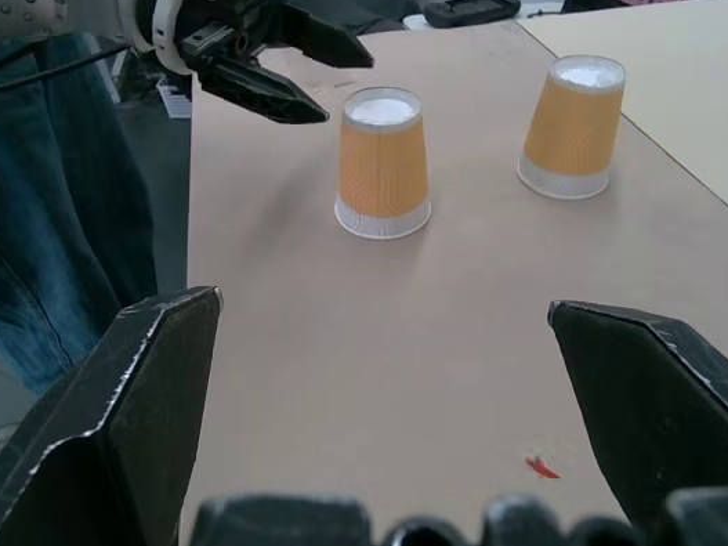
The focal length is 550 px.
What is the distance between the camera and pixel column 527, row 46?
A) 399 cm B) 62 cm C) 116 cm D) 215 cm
B)

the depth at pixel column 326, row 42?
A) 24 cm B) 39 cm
B)

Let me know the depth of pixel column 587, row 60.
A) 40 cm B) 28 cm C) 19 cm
A)

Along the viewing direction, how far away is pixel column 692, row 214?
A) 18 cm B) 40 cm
B)

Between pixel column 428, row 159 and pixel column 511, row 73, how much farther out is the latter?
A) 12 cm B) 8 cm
A)

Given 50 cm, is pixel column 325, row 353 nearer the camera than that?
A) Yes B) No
A)

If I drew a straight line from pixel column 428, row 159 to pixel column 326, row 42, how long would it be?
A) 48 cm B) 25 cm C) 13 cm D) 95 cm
C)

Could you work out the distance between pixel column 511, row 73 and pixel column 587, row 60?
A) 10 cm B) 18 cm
B)

